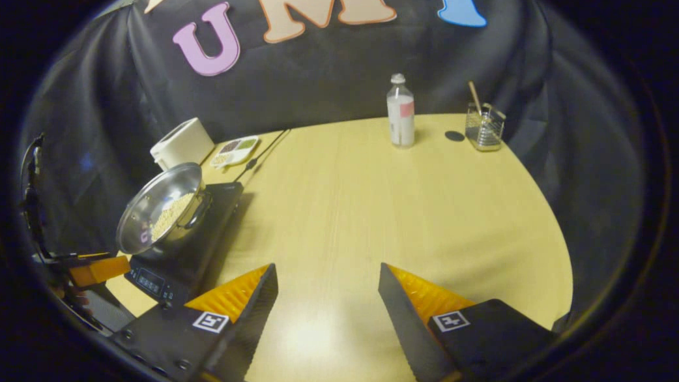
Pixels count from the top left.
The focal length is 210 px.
Question: I want to know how far the spot at pixel (251, 293) is from the camera.
A: 0.14 m
B: 0.05 m
C: 0.07 m
D: 0.10 m
Answer: D

Question: From where this photo was taken, how far away is the spot at pixel (165, 148)?
A: 1.10 m
B: 0.32 m
C: 0.73 m
D: 0.48 m
Answer: D

Question: Range to the spot at pixel (236, 75)?
A: 0.51 m
B: 0.83 m
Answer: A

Question: Estimate depth: the spot at pixel (298, 212).
A: 0.28 m
B: 0.61 m
C: 0.41 m
D: 0.90 m
Answer: C

Question: Which is further off, the spot at pixel (251, 85) or the spot at pixel (455, 288)?
A: the spot at pixel (251, 85)
B: the spot at pixel (455, 288)
Answer: A

Question: Tell me how far it is between the spot at pixel (392, 298) and the spot at pixel (298, 212).
A: 0.19 m
B: 0.53 m
C: 0.32 m
D: 0.90 m
Answer: C

Question: For this image, determine the depth of the spot at pixel (392, 298).
A: 0.11 m
B: 0.06 m
C: 0.03 m
Answer: A

Question: Please give distance of the spot at pixel (455, 288) from the spot at pixel (251, 293).
A: 0.28 m
B: 0.13 m
C: 0.60 m
Answer: A

